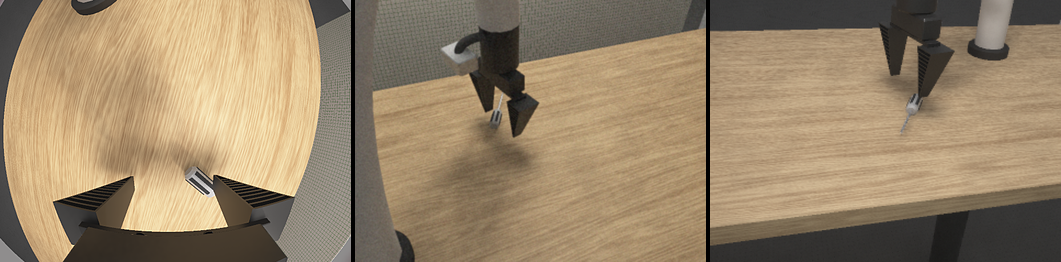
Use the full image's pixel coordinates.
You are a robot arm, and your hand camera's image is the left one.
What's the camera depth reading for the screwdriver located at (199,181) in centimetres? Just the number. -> 15.9
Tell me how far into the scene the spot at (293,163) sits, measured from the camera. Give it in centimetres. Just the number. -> 18.3
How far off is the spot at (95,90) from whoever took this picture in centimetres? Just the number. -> 16.3
